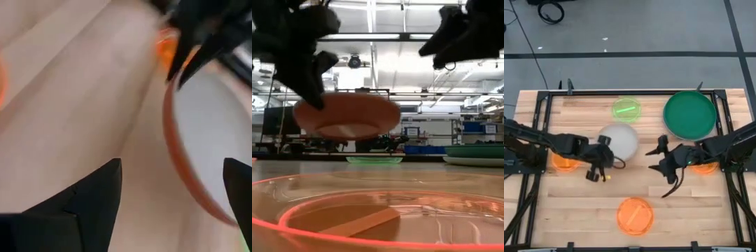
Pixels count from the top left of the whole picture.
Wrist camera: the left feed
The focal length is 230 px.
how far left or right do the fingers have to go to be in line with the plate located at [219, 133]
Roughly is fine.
8 cm right, roughly.
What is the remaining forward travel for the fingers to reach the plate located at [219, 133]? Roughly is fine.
That'd be 19 cm.
